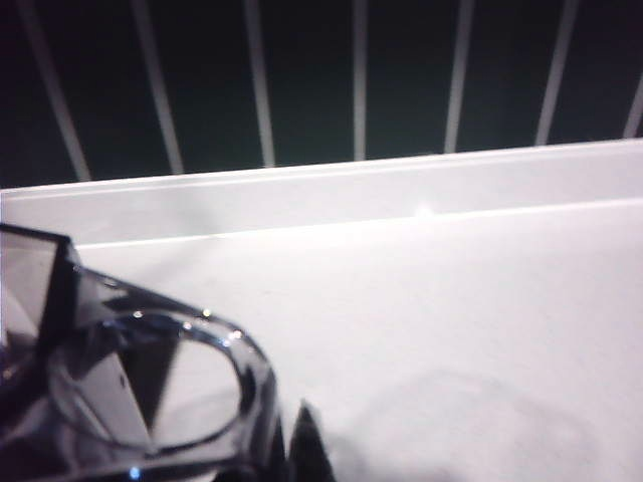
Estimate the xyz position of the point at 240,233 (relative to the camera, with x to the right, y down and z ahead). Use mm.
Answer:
(-78, -6, 410)

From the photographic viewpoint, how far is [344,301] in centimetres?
32.7

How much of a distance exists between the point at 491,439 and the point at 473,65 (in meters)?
0.27

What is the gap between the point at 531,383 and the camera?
257 millimetres

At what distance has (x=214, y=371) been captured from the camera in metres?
0.28

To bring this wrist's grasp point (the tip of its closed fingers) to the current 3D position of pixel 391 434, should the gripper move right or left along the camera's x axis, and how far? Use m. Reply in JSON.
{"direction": "right", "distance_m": 0.042}

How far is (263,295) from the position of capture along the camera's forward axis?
33.8 cm

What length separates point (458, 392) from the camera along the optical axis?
0.836 feet

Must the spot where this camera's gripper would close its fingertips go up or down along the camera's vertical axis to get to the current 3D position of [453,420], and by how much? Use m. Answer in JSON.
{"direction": "down", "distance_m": 0.057}

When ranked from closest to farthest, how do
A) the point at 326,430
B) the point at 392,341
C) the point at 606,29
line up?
the point at 326,430, the point at 392,341, the point at 606,29

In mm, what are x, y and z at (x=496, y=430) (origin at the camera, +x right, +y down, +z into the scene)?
(86, 97, 233)

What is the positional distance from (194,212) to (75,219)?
10.0 cm

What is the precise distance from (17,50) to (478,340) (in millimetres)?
380

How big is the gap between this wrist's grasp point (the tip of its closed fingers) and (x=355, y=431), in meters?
0.16

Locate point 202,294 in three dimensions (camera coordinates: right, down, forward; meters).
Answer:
(-0.094, 0.041, 0.343)

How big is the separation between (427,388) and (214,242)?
0.23 meters

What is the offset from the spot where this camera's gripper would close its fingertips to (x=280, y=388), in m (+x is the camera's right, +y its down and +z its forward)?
(-0.018, 0.049, 0.169)

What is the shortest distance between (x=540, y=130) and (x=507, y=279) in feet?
0.46

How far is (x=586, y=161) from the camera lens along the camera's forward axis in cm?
39.4

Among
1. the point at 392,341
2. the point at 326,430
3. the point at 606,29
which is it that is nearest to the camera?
the point at 326,430

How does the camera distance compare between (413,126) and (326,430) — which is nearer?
(326,430)

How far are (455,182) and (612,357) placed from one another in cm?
18.3

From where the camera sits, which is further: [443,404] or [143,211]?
[143,211]

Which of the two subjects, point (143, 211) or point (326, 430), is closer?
point (326, 430)

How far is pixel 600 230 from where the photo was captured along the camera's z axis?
38.4 centimetres

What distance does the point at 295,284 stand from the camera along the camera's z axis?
34.8 cm

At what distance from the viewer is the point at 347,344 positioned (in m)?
0.29
